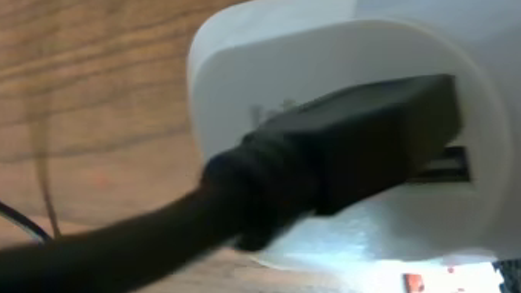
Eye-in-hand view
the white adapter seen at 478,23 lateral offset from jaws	right 0.03 m
